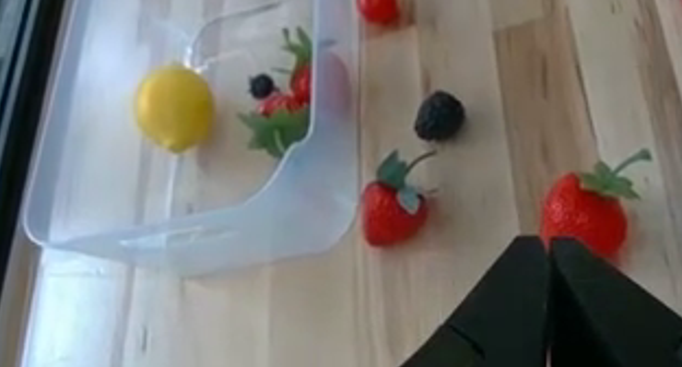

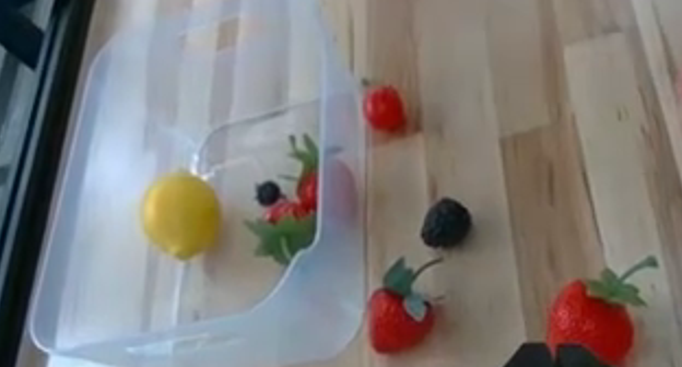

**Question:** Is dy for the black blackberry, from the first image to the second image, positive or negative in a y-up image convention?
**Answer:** negative

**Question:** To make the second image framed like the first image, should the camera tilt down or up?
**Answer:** down

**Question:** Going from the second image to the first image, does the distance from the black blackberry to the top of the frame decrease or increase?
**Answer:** decrease

